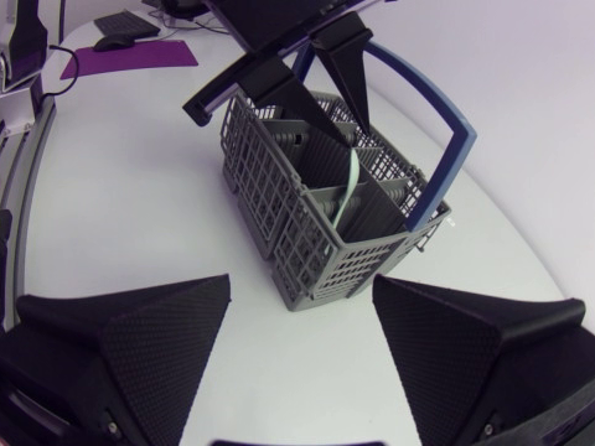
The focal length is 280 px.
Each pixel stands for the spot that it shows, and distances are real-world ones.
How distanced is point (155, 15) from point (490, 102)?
1.32 m

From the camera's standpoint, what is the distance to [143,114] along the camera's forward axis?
393 millimetres

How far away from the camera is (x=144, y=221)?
10.80 inches

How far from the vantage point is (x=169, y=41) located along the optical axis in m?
0.66

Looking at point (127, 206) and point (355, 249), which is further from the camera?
point (127, 206)

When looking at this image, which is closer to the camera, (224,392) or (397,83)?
(224,392)

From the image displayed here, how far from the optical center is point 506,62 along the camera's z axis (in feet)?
1.54

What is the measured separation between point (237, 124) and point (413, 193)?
196mm

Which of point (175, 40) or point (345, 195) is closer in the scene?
point (345, 195)

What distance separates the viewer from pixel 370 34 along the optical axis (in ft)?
0.44

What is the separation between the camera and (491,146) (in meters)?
0.58

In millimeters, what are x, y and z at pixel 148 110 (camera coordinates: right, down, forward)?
(-256, -187, 404)

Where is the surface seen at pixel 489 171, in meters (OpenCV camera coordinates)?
(0.497, -0.128, 0.601)

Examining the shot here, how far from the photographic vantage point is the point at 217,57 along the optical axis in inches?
25.40

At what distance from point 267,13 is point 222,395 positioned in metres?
0.25

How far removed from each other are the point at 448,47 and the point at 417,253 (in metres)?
0.62

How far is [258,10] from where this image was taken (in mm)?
85

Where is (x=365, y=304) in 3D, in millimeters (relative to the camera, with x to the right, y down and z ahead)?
(73, 89, 293)

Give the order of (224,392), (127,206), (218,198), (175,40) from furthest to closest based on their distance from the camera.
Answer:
(175,40)
(218,198)
(127,206)
(224,392)

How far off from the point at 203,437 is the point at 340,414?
0.385ft

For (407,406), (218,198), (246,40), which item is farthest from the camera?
(218,198)

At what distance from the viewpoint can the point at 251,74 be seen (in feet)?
0.49

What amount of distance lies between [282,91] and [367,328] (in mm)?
238
